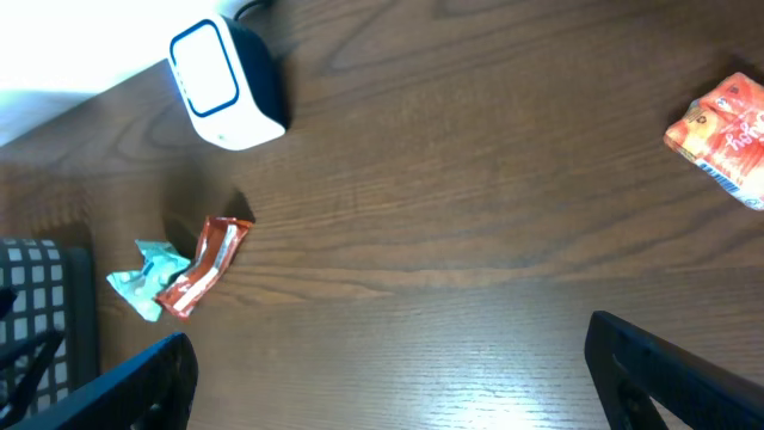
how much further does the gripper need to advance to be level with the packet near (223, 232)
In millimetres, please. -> I'd say 320mm.
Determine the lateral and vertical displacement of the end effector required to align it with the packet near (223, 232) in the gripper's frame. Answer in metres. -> The sideways and vertical offset from the gripper's axis to the packet near (223, 232) is 0.179m to the left and 0.132m down.
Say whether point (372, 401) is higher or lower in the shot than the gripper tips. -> Point (372, 401) is lower in the shot.
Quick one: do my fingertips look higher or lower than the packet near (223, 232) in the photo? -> The fingertips are lower in the photo.
